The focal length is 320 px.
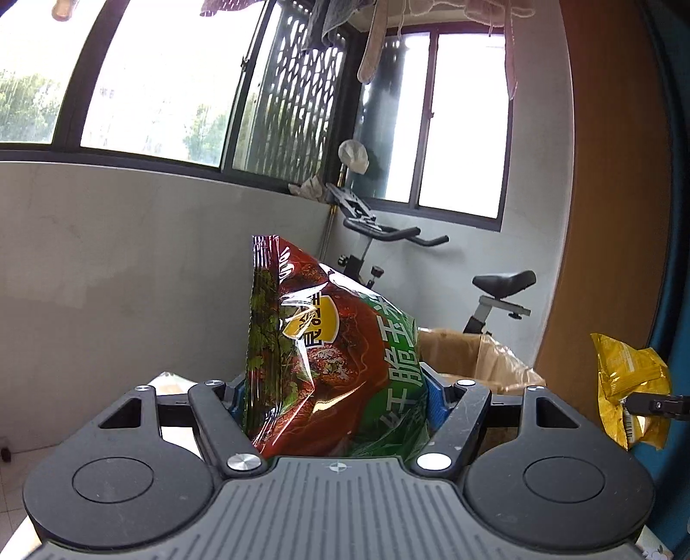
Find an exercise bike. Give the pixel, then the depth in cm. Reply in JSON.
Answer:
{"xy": [487, 297], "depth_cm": 104.5}

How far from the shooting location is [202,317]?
1.25 metres

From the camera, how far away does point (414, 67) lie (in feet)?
5.13

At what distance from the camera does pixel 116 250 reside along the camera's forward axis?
887 millimetres

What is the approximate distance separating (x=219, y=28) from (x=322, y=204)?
108.9 cm

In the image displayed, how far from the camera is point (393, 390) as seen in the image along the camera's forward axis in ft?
0.36

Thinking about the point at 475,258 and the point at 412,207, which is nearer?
the point at 475,258

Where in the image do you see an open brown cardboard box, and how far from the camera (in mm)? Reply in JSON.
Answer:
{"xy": [479, 362], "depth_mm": 502}

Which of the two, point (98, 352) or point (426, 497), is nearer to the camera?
point (426, 497)

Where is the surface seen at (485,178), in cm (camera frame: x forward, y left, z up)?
(139.8, -69.6, 54.0)

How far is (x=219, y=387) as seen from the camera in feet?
0.33

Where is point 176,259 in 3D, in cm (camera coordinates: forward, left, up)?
(109.1, 62.5, 11.1)

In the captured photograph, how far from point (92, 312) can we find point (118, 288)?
131 mm

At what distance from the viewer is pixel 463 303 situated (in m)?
1.36

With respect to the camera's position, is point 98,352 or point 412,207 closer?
point 98,352

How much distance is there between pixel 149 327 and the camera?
105.1cm

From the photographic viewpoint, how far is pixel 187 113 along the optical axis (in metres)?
1.10

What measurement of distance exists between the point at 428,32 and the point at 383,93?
52.7cm

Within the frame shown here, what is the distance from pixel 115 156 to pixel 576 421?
1.34 meters
